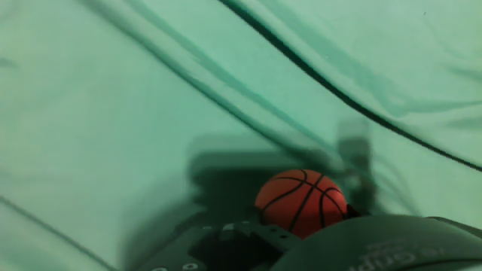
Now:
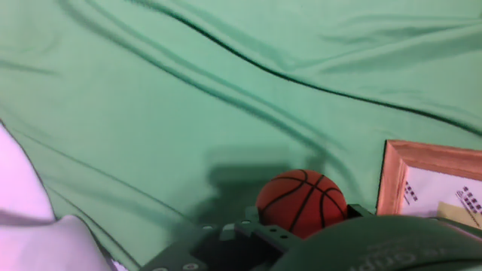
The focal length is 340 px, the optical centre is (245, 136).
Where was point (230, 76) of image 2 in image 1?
[297, 110]
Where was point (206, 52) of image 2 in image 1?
[265, 66]
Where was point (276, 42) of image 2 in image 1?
[378, 66]
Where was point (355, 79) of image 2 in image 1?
out of view
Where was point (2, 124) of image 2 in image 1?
out of view
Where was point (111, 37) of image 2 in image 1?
[113, 18]
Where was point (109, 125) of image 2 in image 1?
[87, 163]
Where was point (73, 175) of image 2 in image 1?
[14, 237]
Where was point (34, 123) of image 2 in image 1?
out of view
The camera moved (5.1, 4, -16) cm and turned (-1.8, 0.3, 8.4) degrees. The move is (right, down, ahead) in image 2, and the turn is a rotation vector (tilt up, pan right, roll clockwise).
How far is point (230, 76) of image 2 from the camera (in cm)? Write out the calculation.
Match in image 1: (297, 110)
Lens distortion: small
With the camera's turn undone = (297, 110) rotated by (1.8, -0.3, -8.4) degrees = (290, 92)
Shift in x = 290 − 230 = 60 px
Pixels from centre = 290 − 245 = 45 px
Depth = (focal length × move right − pixels from centre × move ahead) ÷ shift = (340 × 5.1 − 45 × (-16)) ÷ 60 = (1734 − (-720)) ÷ 60 = 2454 ÷ 60 = 40.9 cm
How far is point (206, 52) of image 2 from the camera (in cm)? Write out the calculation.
Match in image 1: (265, 66)
Lens distortion: small
With the camera's turn undone = (265, 66) rotated by (1.8, -0.3, -8.4) degrees = (252, 53)
Shift in x = 252 − 206 = 46 px
Pixels from centre = 252 − 245 = 7 px
Depth = (focal length × move right − pixels from centre × move ahead) ÷ shift = (340 × 5.1 − 7 × (-16)) ÷ 46 = (1734 − (-112)) ÷ 46 = 1846 ÷ 46 = 40.1 cm
